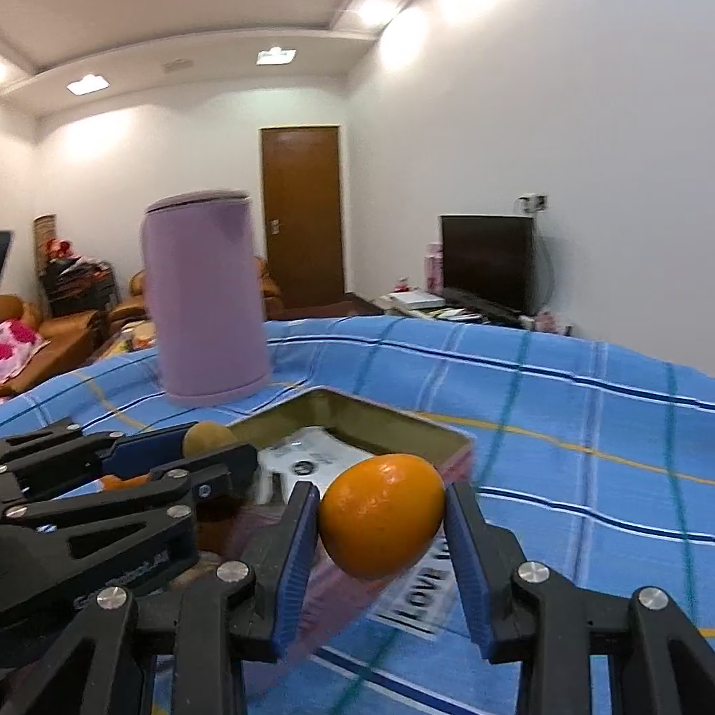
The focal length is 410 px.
### Mirror the photo across its vertical centre line. From the tall lilac tumbler near [204, 298], which way is the orange near [383, 510] now, left or right?
Left

### Is it false that the orange near [383, 510] is closer to the camera than the tall lilac tumbler near [204, 298]?
No

### If someone pokes the right side of the orange near [383, 510] from the camera's perspective, does it slide closer or farther with respect to the tall lilac tumbler near [204, 298]?
Closer

### Scanned at equal distance, which of the tall lilac tumbler near [204, 298] or the orange near [383, 510] would fill fewer pixels of a time-of-flight sensor's image?
The orange

### Suppose you stand behind the camera facing the same way. Which shoulder, right or left, is the blue checked cloth near [629, 470] farther from?
Left

